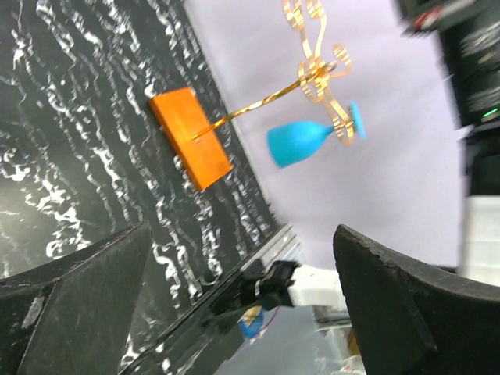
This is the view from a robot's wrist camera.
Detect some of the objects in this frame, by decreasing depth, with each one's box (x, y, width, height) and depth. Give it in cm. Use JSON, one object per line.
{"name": "orange block", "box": [148, 88, 84, 102], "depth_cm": 64.6}
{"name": "blue wine glass", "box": [267, 102, 99, 66], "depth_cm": 57.3}

